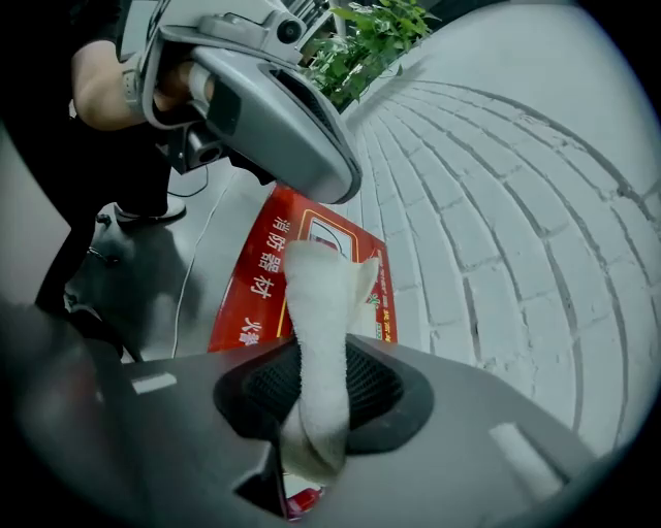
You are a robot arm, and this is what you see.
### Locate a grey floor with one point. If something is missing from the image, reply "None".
(208, 258)

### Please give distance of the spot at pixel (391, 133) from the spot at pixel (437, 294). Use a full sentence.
The real-world distance between the spot at pixel (391, 133) and the spot at pixel (437, 294) is approximately 63.5 cm.

